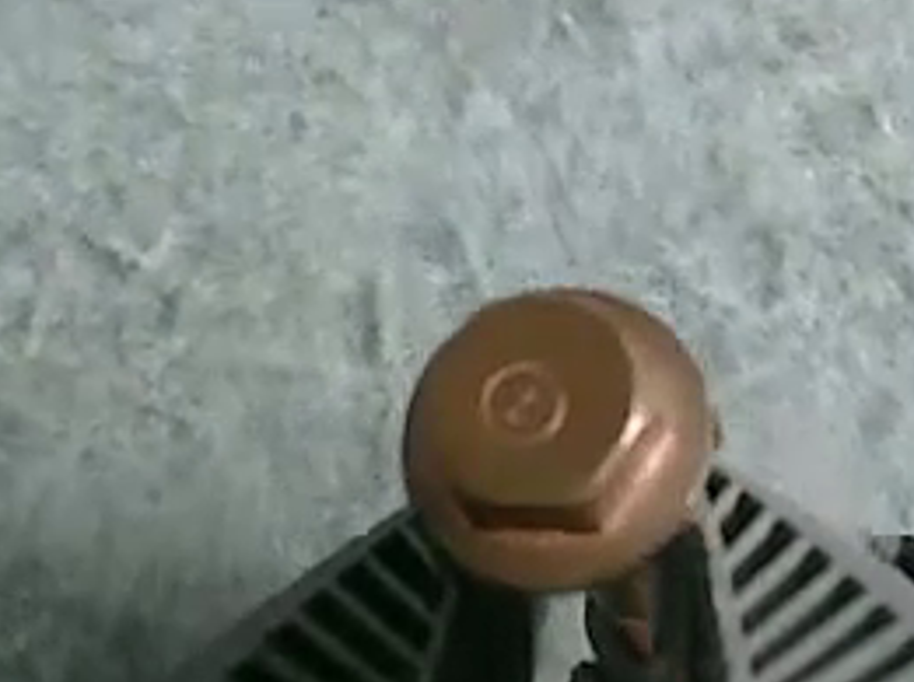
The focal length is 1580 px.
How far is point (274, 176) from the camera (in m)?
0.209
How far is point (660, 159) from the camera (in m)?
0.225
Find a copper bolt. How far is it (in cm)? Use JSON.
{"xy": [551, 431], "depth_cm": 11.1}
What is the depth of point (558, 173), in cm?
22.0
